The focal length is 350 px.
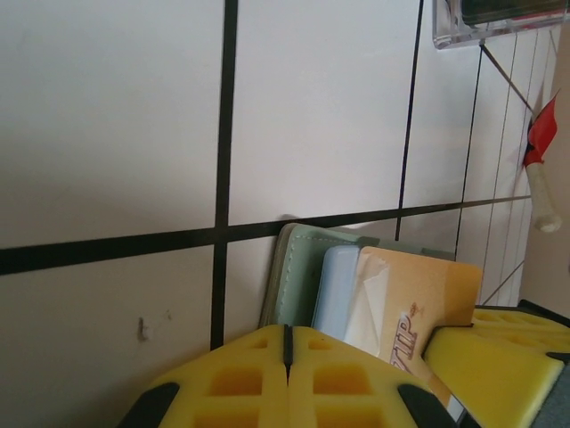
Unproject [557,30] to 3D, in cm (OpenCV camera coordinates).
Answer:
(36.3, -24.6, 46.4)

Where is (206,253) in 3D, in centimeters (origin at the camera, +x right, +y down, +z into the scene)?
(-1.7, 0.8, 7.9)

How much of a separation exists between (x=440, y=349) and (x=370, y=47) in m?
0.111

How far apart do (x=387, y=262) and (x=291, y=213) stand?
43mm

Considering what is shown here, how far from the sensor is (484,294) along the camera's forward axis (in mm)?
329

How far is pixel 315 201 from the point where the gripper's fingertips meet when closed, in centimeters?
4.2

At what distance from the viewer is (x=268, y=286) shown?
0.316ft

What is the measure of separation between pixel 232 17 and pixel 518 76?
341mm

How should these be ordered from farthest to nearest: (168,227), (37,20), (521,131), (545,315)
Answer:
(521,131), (545,315), (168,227), (37,20)

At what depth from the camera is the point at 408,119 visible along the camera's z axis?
15.0cm

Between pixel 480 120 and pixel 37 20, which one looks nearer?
pixel 37 20

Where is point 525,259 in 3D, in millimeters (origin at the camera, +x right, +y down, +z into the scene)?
(400, 72, 576)

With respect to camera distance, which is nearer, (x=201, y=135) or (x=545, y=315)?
(x=201, y=135)

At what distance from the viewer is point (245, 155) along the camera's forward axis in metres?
0.084

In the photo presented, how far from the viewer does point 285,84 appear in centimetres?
9.1

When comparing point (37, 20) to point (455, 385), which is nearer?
point (37, 20)

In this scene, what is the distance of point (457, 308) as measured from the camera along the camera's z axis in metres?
0.135

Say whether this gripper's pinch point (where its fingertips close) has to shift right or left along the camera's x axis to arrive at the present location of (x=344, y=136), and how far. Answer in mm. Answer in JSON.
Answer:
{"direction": "right", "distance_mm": 18}

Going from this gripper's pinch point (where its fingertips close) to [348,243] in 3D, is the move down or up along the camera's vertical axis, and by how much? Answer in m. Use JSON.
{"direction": "up", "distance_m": 0.025}

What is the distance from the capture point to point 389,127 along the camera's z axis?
13.8 centimetres

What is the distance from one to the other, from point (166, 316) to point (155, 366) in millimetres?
10

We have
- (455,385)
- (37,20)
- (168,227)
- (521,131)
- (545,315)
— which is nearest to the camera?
(37,20)

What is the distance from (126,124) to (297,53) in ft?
0.168

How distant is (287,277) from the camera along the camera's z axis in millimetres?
96

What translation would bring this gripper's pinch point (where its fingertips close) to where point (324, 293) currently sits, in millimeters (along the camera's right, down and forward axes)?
(10, -12, 6)

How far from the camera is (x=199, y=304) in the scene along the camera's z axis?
0.260 feet

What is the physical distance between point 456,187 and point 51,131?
0.710 ft
